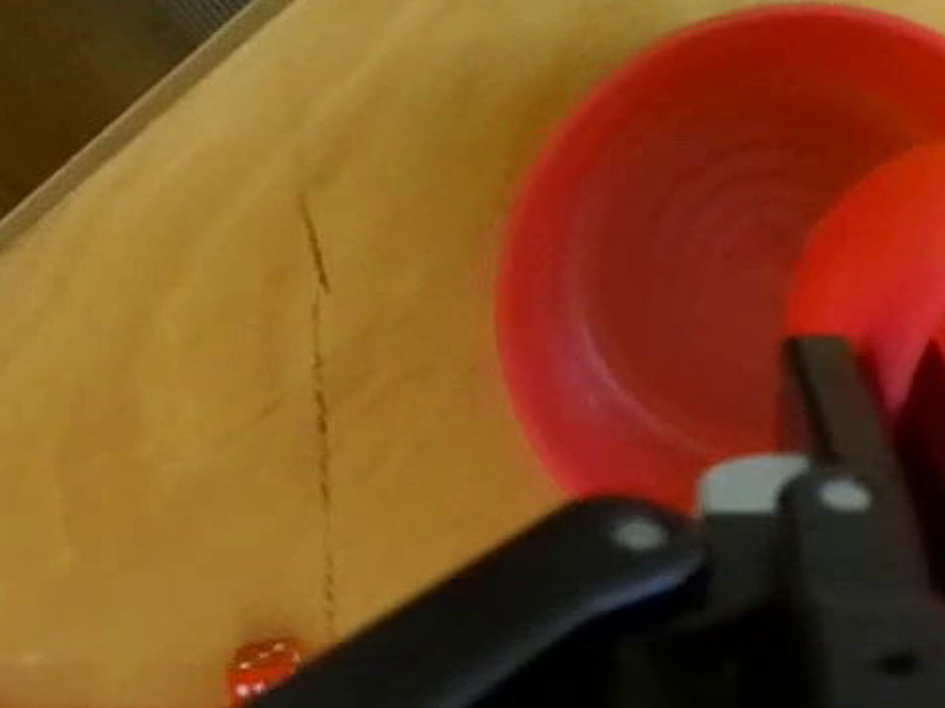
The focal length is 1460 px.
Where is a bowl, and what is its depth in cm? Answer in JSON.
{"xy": [645, 245], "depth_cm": 32.6}
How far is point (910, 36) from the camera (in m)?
0.27
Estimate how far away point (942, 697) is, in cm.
9.3
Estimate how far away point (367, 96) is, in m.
0.33
